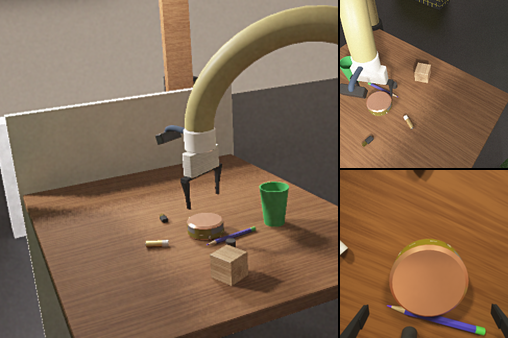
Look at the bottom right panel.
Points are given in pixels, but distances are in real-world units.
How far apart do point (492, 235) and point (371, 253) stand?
14.4 cm

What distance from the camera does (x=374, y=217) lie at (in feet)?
0.678

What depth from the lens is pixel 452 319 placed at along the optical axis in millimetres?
241

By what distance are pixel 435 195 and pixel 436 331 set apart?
0.180 m

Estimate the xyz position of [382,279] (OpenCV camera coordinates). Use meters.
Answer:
(-0.052, 0.031, 0.230)

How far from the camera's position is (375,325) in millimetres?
252

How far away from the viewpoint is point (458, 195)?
0.198 metres

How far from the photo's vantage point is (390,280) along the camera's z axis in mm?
194

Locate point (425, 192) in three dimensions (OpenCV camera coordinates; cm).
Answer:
(0.1, -6.6, 19.8)

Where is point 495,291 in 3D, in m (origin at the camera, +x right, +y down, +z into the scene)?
(0.091, 0.048, 0.233)

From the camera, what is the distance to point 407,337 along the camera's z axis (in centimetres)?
23.4

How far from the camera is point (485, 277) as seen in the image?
228 millimetres

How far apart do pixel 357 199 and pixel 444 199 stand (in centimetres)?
9.5

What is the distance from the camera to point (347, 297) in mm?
239

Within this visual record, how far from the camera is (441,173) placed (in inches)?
7.54

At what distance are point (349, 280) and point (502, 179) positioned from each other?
21.2 centimetres

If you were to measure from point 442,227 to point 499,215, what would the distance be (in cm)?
6.5
